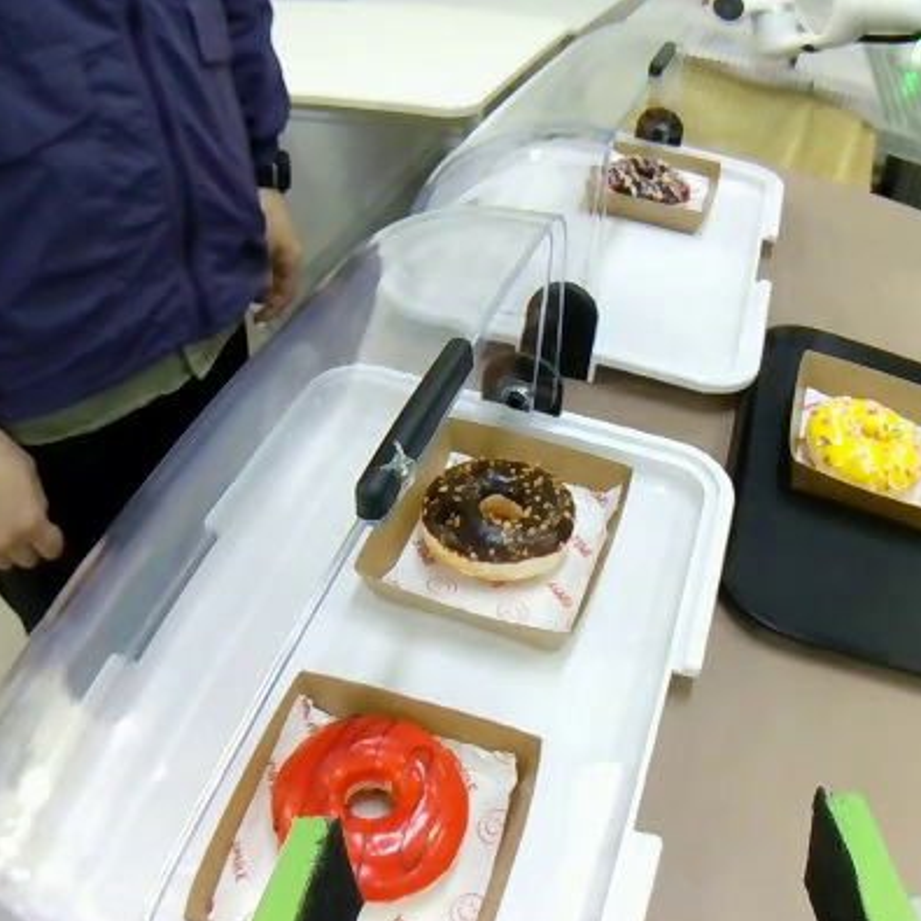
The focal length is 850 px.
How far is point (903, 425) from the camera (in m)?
0.592
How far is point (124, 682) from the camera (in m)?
0.434
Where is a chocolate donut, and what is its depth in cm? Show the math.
Pixel: (497, 516)
Edge pixels: (423, 519), (574, 519)
Span in the image = 574 - 423 = 151 px
Real span: about 9.2 cm
Depth = focal length * real span / span in the image = 850 * 9.2 / 151 = 51.8 cm
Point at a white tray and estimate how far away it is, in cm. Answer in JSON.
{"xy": [591, 695], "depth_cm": 46.0}
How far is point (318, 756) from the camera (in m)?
0.392
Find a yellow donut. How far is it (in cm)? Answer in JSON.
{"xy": [859, 441], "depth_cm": 56.9}
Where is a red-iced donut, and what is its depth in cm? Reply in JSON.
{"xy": [353, 756], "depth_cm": 38.7}
